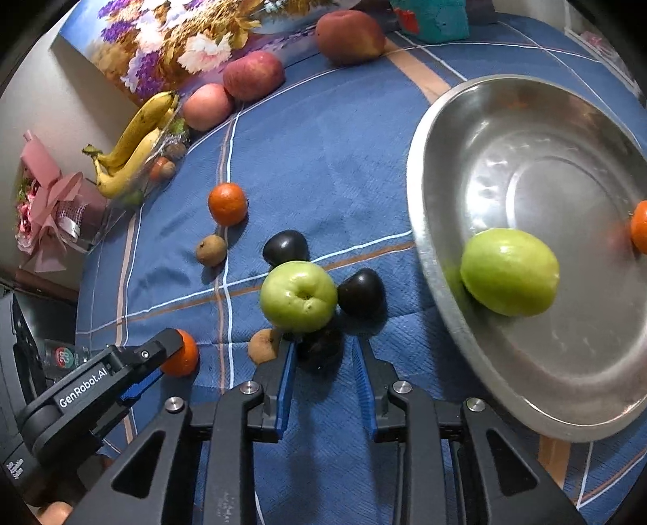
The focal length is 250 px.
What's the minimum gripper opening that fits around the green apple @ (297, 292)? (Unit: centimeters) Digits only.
3.5
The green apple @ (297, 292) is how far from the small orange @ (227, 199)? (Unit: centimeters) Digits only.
10.9
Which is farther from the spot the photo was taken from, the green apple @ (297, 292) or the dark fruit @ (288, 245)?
dark fruit
